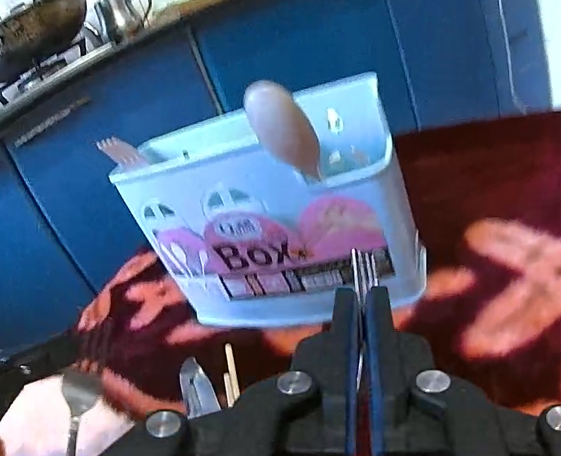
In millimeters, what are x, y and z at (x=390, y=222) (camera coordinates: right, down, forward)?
(67, -3, 250)

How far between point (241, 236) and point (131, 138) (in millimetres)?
534

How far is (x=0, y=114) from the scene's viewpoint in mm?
577

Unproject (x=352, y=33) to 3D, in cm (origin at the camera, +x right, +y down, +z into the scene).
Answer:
(15.5, -45.0, 89.6)

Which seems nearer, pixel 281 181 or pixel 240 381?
pixel 281 181

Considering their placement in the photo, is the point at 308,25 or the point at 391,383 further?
the point at 308,25

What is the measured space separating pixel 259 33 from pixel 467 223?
63.8 centimetres

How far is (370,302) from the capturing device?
0.114 metres

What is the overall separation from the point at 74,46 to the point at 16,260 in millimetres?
502

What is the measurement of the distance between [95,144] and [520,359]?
0.702m

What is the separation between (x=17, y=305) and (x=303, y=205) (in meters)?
0.679

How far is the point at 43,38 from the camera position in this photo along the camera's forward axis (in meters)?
0.706

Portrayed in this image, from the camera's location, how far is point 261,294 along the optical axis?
12.02 inches

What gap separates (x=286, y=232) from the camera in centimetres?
26.2

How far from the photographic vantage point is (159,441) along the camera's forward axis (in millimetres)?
71

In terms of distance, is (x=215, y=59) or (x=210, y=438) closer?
(x=210, y=438)

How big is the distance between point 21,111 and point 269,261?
0.573 metres

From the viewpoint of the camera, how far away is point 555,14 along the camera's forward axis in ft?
3.841

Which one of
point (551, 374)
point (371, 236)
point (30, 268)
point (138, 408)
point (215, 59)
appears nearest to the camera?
point (551, 374)

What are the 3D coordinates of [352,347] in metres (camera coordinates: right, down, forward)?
(0.016, 0.028, 0.096)

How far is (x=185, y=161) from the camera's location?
252 mm

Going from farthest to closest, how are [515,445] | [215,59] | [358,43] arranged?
[358,43] → [215,59] → [515,445]

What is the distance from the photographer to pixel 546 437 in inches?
2.29
